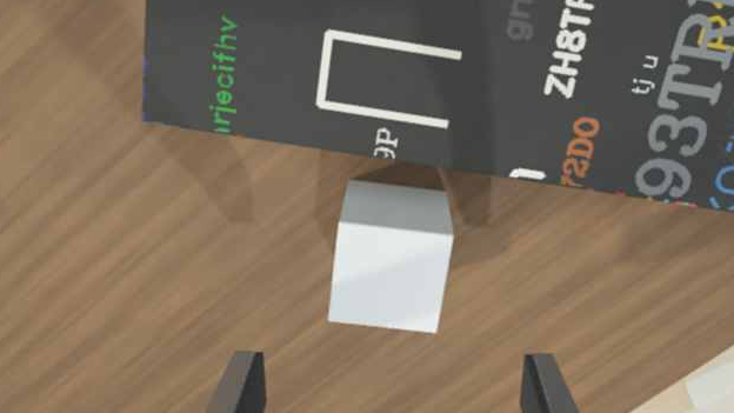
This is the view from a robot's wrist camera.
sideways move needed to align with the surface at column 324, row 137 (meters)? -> Roughly 0.019 m left.
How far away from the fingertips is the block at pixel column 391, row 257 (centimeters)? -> Around 2.8 cm, I'd say.
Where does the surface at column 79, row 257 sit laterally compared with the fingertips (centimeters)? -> Approximately 9.5 cm left.
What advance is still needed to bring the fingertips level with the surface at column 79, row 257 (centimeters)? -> Something like 4.5 cm.
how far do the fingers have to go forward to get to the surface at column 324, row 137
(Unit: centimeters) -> Something like 3.6 cm.
